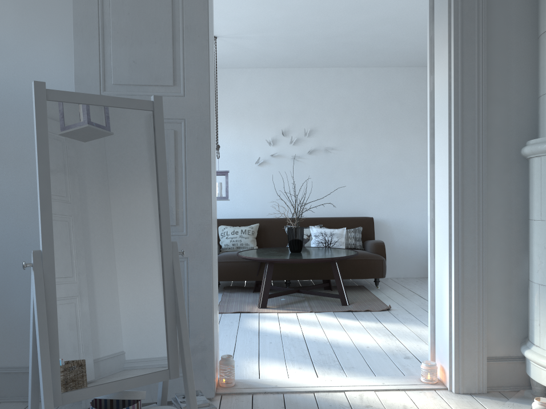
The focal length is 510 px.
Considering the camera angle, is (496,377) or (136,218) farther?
(496,377)

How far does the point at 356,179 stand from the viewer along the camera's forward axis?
6.76 m

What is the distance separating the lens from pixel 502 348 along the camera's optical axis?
2.79 metres

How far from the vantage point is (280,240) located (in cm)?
644

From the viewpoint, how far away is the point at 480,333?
2728 mm

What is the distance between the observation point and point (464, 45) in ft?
8.91

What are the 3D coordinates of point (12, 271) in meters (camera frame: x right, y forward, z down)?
(-1.40, 2.71, 0.36)

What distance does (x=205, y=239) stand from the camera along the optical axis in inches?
104

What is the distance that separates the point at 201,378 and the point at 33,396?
99cm

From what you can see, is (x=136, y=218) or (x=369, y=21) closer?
(x=136, y=218)

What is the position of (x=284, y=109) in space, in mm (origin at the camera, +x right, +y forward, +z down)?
(147, 6722, -1259)

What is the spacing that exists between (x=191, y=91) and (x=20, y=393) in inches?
73.3

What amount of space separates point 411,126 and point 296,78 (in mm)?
1662

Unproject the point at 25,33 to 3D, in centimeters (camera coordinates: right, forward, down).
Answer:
(-132, 270, -91)

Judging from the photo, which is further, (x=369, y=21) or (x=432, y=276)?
(x=369, y=21)

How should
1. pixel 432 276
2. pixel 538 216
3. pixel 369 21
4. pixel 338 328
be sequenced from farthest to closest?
pixel 369 21, pixel 338 328, pixel 432 276, pixel 538 216

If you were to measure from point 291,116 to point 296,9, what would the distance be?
6.95 ft

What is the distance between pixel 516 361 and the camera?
277 centimetres

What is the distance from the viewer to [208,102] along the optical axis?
8.66ft

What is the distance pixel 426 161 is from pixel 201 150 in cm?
481

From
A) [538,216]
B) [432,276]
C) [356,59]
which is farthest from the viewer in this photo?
[356,59]

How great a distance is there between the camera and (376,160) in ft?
22.2

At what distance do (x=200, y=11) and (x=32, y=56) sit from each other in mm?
931
